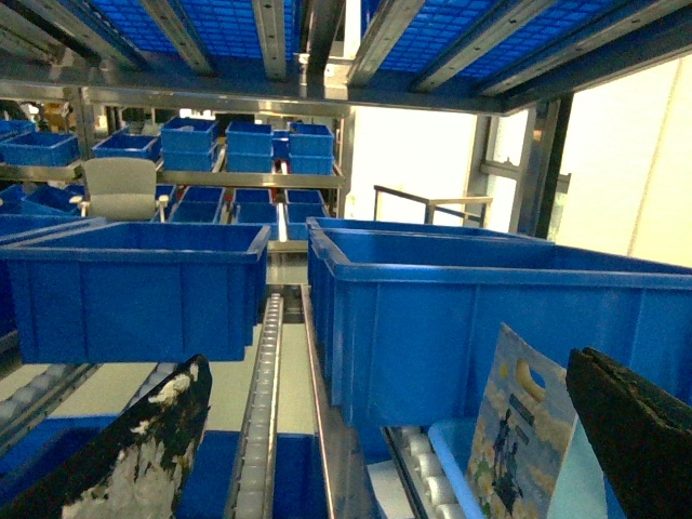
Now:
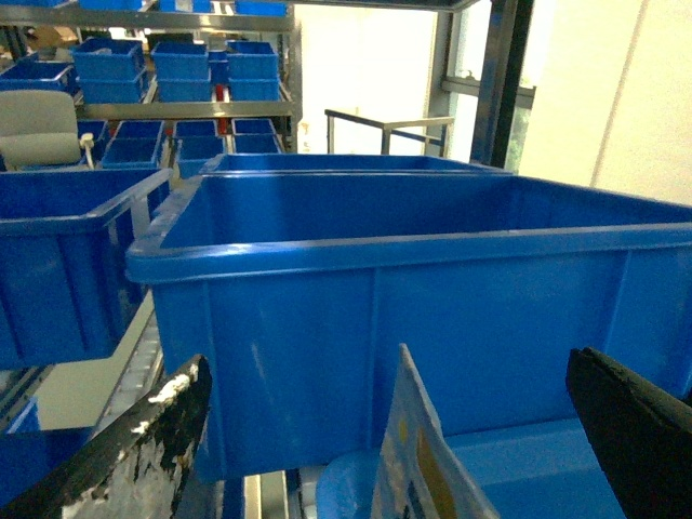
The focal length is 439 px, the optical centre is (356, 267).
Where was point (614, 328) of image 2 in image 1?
[637, 345]
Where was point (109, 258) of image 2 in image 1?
[252, 285]
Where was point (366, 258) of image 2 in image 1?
[474, 277]
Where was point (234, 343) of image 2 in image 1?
[387, 326]
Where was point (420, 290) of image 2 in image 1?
[503, 302]
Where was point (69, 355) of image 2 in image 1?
[215, 355]
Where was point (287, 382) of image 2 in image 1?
[415, 357]
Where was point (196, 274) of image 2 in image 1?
[377, 277]
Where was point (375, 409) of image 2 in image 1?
[468, 386]
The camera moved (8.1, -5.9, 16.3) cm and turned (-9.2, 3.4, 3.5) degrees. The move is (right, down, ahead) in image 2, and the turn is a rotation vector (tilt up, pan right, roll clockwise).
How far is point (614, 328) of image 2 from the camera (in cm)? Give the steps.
Same point in image 1: (637, 345)
Lens distortion: small
With the camera's turn undone = (637, 345) rotated by (9.2, -3.4, -3.5) degrees = (600, 257)
Disparity in y = 257 − 328 = -71 px
Pixels from centre = 257 − 267 = -10 px
Depth = (focal length × move down − pixels from centre × move ahead) ÷ disparity = (439 × (-5.9) − (-10) × 16.3) ÷ (-71) = (-2590.1 − (-163)) ÷ (-71) = -2427.1 ÷ (-71) = 34.2 cm
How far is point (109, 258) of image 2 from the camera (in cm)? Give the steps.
Same point in image 1: (252, 285)
Lens distortion: small
With the camera's turn undone = (252, 285) rotated by (9.2, -3.4, -3.5) degrees = (223, 221)
Disparity in x = 223 − 109 = 114 px
Pixels from centre = 223 − 356 = -133 px
Depth = (focal length × move right − pixels from centre × move ahead) ÷ disparity = (439 × 8.1 − (-133) × 16.3) ÷ 114 = (3555.9 − (-2167.9)) ÷ 114 = 5723.8 ÷ 114 = 50.2 cm
